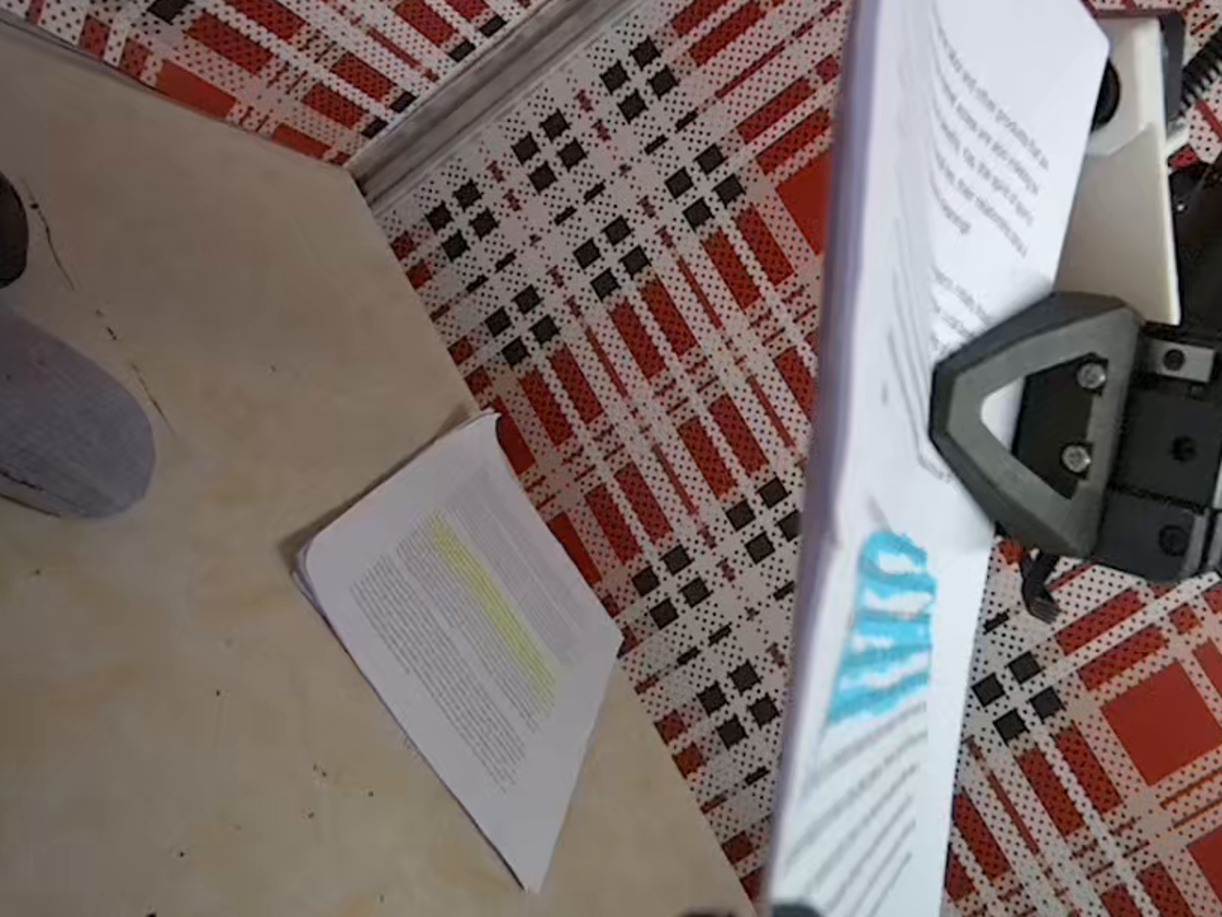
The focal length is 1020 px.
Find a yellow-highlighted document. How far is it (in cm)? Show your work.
Location: (456, 603)
Edge pixels: (385, 482), (581, 761)
Apparent size = sqrt((581 - 385)^2 + (761 - 482)^2) = 341 px
Real size: about 21.5 cm
Distance = focal length * real size / apparent size = 1020 * 21.5 / 341 = 64.3 cm
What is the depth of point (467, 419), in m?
0.811
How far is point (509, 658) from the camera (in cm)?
66.7
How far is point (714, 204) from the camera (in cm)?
89.1
